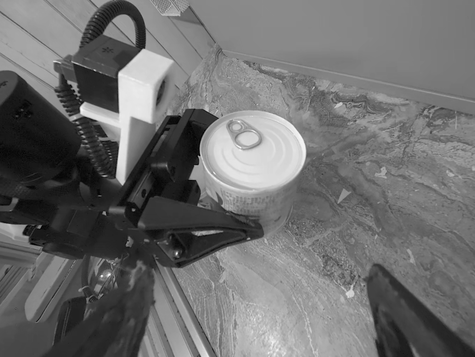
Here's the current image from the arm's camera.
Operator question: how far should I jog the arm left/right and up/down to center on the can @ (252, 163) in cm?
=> 0.2 to the left / 0.4 up
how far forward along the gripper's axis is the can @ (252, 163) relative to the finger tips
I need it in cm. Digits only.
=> 7.7
